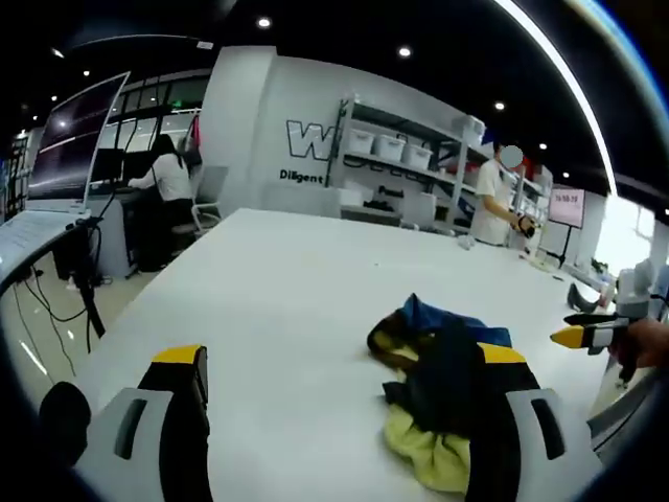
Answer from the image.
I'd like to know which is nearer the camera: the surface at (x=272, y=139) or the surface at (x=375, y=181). surface at (x=272, y=139)
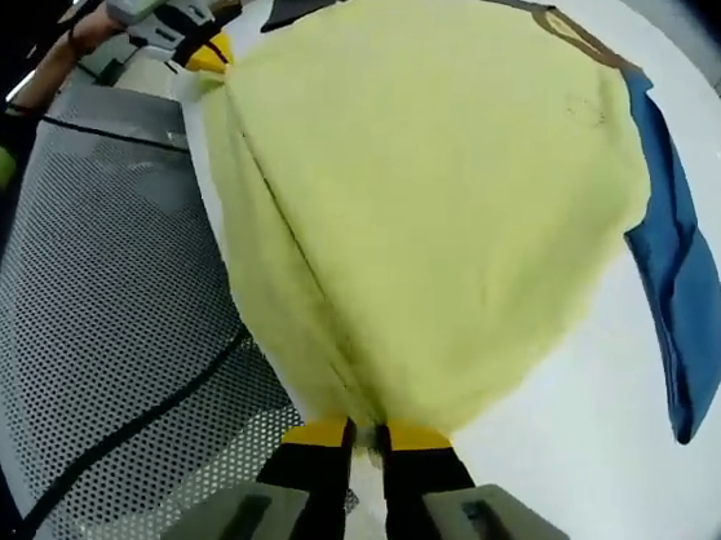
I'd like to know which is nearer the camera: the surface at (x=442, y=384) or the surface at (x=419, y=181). surface at (x=442, y=384)
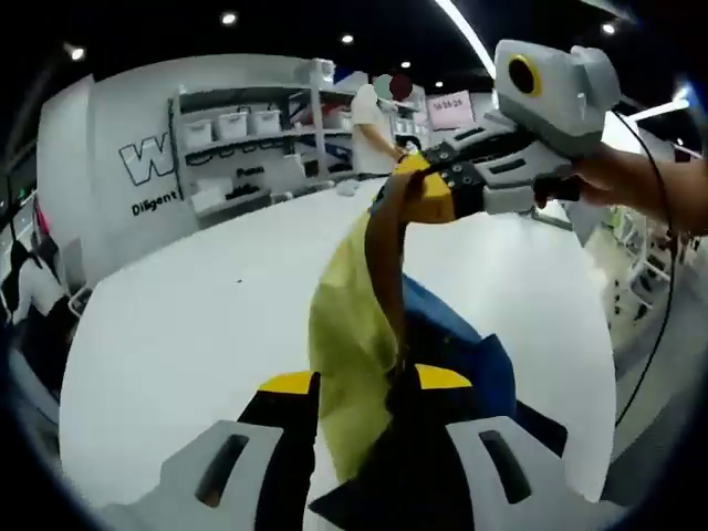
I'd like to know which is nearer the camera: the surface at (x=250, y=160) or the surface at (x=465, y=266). surface at (x=465, y=266)
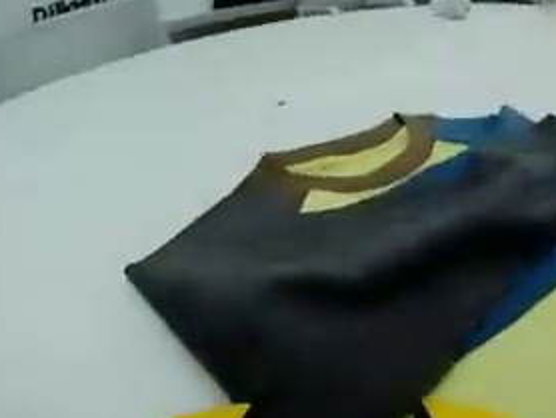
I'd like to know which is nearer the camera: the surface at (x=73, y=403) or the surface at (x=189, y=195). surface at (x=73, y=403)
